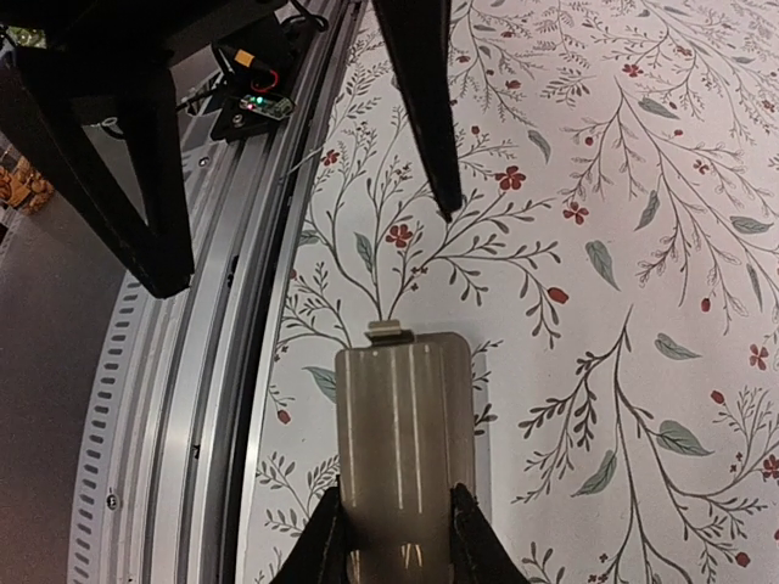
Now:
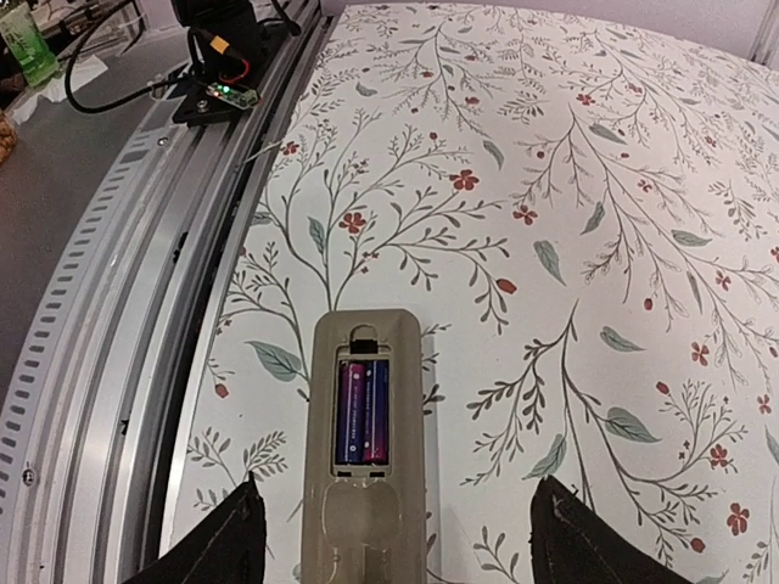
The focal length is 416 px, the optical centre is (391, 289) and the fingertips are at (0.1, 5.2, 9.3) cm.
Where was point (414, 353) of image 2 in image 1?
[463, 375]
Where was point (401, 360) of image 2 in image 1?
[448, 384]
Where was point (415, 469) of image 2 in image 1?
[468, 488]
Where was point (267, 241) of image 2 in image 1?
[316, 262]
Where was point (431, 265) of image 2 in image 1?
[481, 278]
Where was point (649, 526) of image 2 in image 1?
[694, 541]
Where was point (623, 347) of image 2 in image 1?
[678, 355]
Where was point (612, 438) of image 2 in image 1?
[663, 453]
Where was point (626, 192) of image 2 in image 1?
[681, 176]
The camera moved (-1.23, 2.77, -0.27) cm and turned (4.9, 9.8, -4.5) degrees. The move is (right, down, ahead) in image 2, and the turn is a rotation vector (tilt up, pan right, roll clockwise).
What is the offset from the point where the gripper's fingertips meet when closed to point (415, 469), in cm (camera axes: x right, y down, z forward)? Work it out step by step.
Match in image 1: (468, 488)
Lens distortion: too large to triangulate
Estimated depth ≈ 15.0 cm
Right of the camera ≈ 0.9 cm
Down from the camera ≈ 6.9 cm
From the fingertips = (right, down, depth) - fingertips = (0.9, 6.9, 15.0) - (0.1, 5.2, 9.3) = (0.8, 1.7, 5.7) cm
Is that point where the fingertips would close? no
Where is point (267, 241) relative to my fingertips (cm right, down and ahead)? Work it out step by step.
Match in image 1: (316, 262)
Lens distortion: small
Without the rotation = (316, 262) rotated by (-4.9, -9.8, 4.5) degrees = (241, 288)
Parallax in y = 288 - 241 = 47 px
Pixels from centre = 288 - 289 = -1 px
Depth = (focal length × move down - pixels from centre × move ahead) / parallax = (416 × 2.77 - (-1) × (-0.27)) / 47 = (1152.32 - 0.27) / 47 = 1152.05 / 47 = 24.5 cm
Right of the camera ≈ -7.6 cm
Down from the camera ≈ -2.9 cm
From the fingertips = (right, down, depth) - fingertips = (-7.6, -2.9, 24.5) - (0.1, 5.2, 9.3) = (-7.7, -8.1, 15.2) cm
Is that point where the fingertips would close? no
